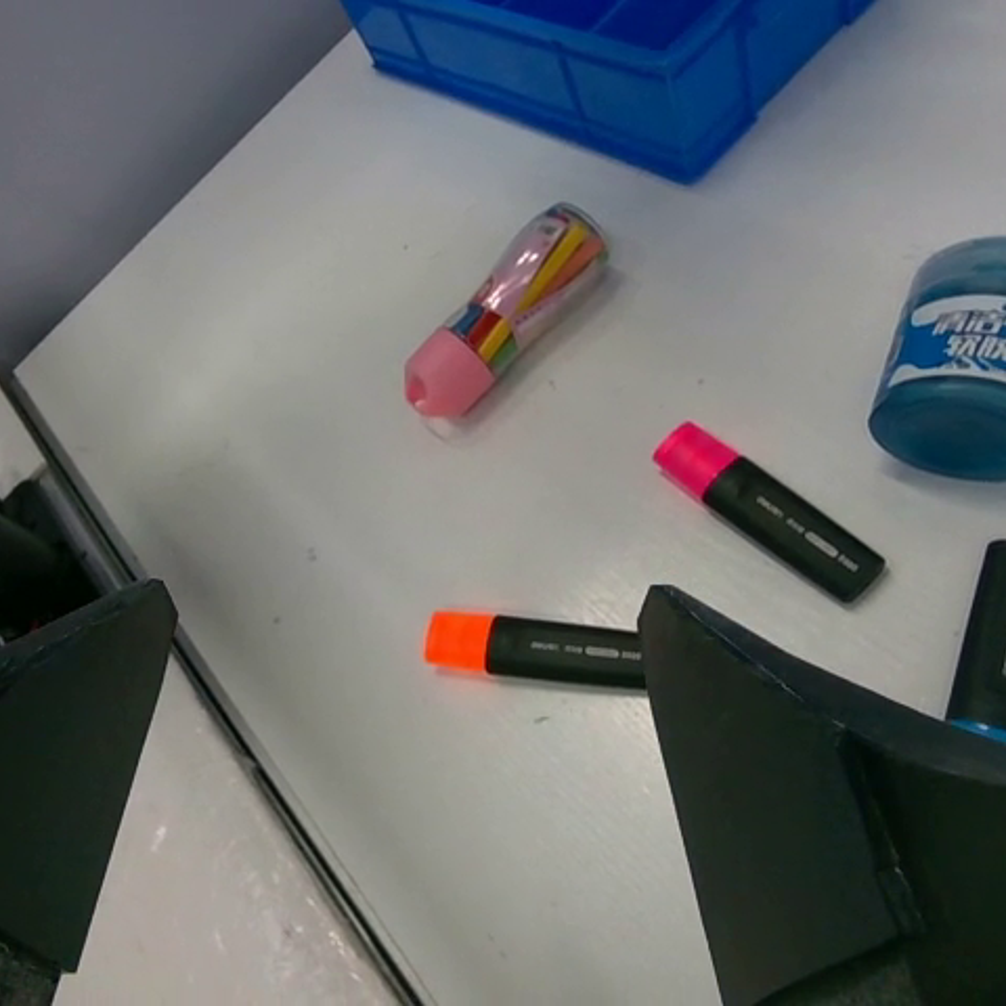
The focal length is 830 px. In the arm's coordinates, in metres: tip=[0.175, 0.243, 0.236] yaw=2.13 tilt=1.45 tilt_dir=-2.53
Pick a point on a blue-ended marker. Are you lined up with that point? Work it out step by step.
Blue-ended marker: pixel (998, 696)
Spot straight below the gripper: (669, 824)
Error right in the image ≈ 0.118 m
Error up in the image ≈ 0.028 m
Image right, in the arm's axes = (cos(yaw), sin(yaw)) = (cos(2.13), sin(2.13)) = (-0.531, 0.848)
Image up, in the arm's axes = (-sin(yaw), cos(yaw)) = (-0.848, -0.531)
Move = error right * image right + error up * image up = 0.118 * (-0.531, 0.848) + 0.028 * (-0.848, -0.531) = (-0.086, 0.085) m
Target = tip + move = (0.175, 0.243) + (-0.086, 0.085) = (0.089, 0.328) m
Distance to move = sqrt((-0.086)^2 + 0.085^2) = 0.121 m
Lined up (within 0.02 m)? 0.121 >= 0.02, so no
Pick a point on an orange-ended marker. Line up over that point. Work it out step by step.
Orange-ended marker: pixel (478, 644)
Spot straight below the gripper: (669, 824)
Error right in the image ≈ -0.070 m
Error up in the image ≈ 0.079 m
Image right, in the arm's axes = (cos(yaw), sin(yaw)) = (cos(2.13), sin(2.13)) = (-0.531, 0.848)
Image up, in the arm's axes = (-sin(yaw), cos(yaw)) = (-0.848, -0.531)
Move = error right * image right + error up * image up = -0.070 * (-0.531, 0.848) + 0.079 * (-0.848, -0.531) = (-0.030, -0.101) m
Target = tip + move = (0.175, 0.243) + (-0.030, -0.101) = (0.145, 0.142) m
Distance to move = sqrt((-0.030)^2 + (-0.101)^2) = 0.105 m
Lined up already (within 0.02 m)? 0.105 >= 0.02, so no
